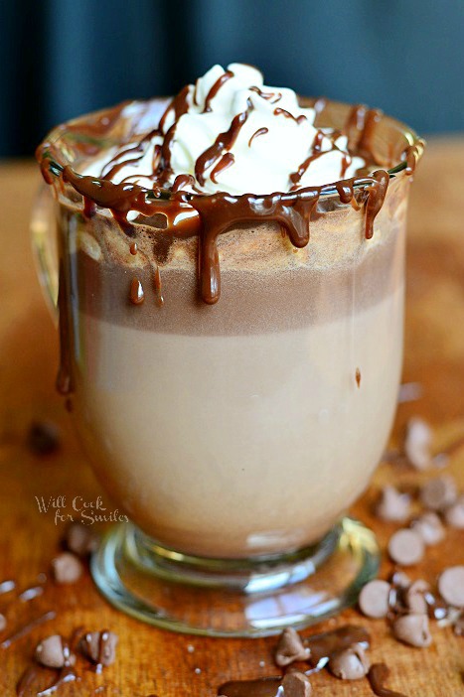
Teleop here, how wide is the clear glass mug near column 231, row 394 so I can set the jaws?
82 mm
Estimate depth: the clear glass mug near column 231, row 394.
365 mm
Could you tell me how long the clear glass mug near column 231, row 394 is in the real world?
135 mm
